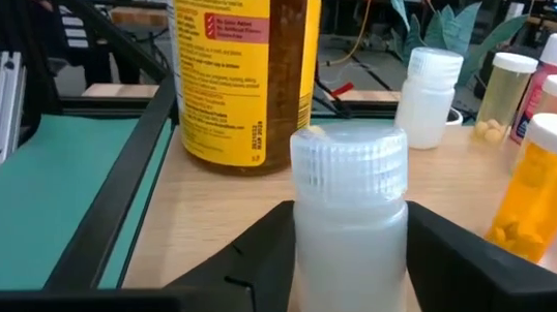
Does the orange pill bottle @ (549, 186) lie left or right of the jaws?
Right.
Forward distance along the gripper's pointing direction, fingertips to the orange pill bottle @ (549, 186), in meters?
Approximately 0.015 m.
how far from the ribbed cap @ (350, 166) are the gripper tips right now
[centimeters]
Approximately 3.3 cm.
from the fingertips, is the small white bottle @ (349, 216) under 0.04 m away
Yes.
